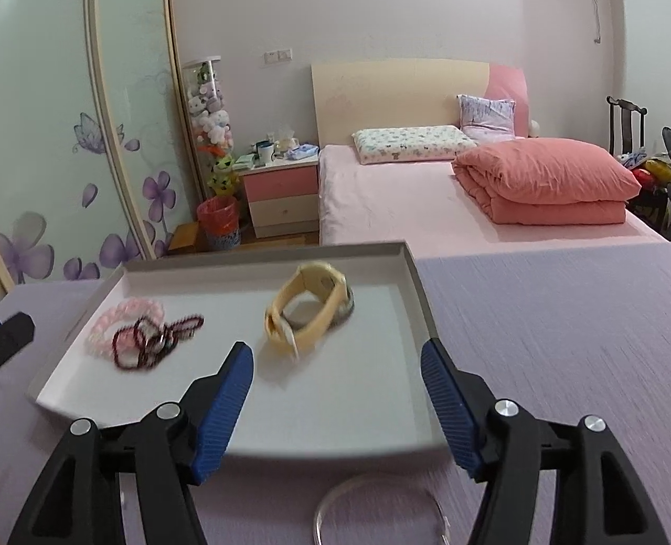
Q: At which pixel can you see a folded pink quilt, and how far away, in centimetres?
A: column 549, row 180, 88.7 centimetres
Q: camera to the shallow white tray at column 365, row 342 distance pls
Report lengths in centimetres.
A: 25.1 centimetres
Q: What's the camera's distance to the surface at column 136, row 361 (centimetres)?
A: 24.1 centimetres
Q: Point to the bed, then give the depth in centimetres.
A: column 444, row 195, 124.5 centimetres
